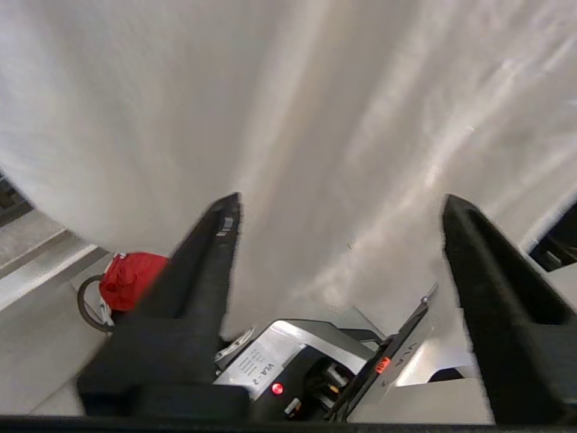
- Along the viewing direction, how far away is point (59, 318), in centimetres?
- 108.4 centimetres
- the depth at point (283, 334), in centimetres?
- 92.4 centimetres
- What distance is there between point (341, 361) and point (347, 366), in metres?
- 0.018 metres
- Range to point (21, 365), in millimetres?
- 1016 millimetres
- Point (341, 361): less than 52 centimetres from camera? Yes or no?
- no
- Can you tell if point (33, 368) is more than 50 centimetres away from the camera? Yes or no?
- yes
